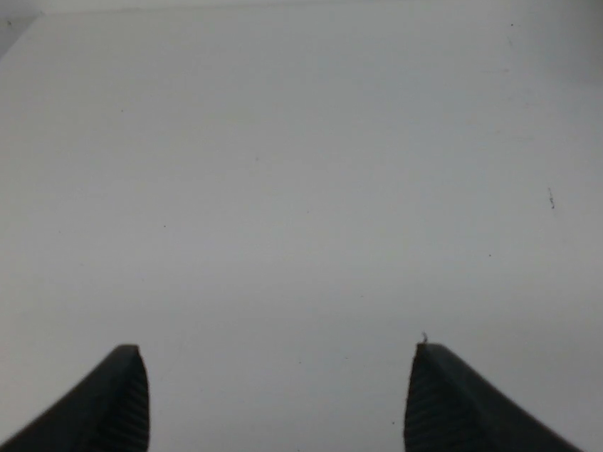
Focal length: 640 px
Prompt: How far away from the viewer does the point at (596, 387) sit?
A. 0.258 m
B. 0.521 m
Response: A

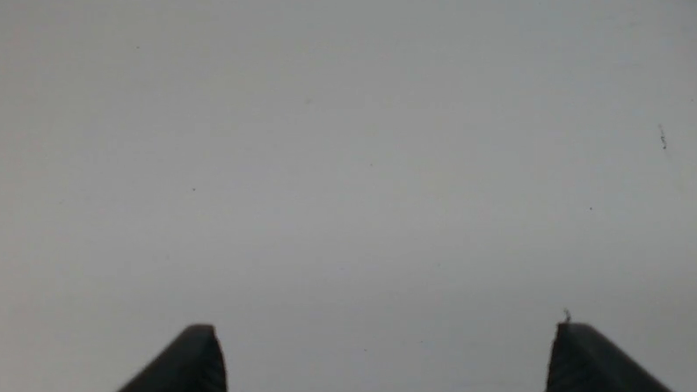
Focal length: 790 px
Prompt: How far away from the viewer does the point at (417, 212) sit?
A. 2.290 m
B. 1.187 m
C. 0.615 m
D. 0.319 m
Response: D

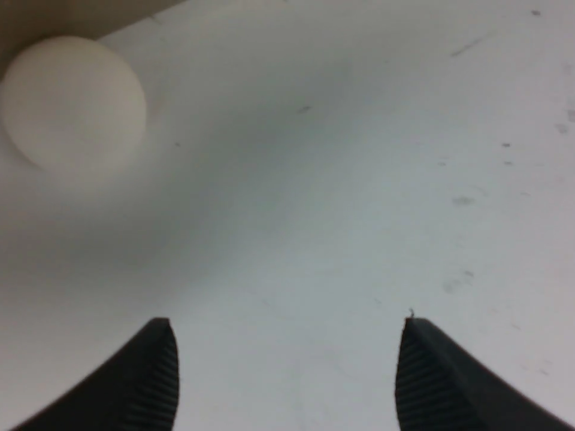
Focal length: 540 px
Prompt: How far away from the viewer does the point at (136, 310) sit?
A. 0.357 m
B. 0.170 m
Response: B

